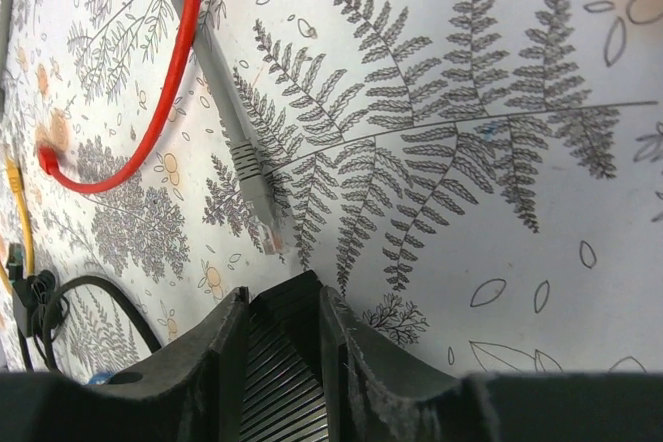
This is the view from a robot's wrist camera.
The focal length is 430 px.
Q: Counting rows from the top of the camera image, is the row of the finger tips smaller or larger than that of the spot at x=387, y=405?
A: smaller
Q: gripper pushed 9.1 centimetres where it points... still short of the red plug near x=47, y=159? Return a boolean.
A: true
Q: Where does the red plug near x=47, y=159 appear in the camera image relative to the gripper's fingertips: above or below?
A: above
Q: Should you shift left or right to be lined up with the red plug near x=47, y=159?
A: left
